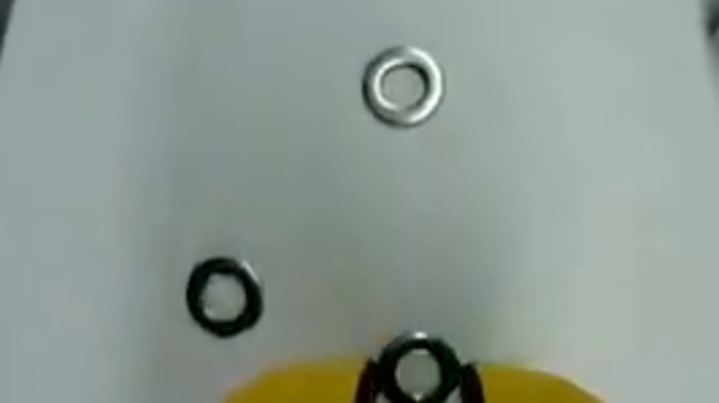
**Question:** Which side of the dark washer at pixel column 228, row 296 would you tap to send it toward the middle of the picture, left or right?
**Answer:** left

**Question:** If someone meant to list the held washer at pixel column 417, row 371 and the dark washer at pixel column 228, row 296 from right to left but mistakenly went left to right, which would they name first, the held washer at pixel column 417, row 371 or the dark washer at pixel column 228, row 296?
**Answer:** the dark washer

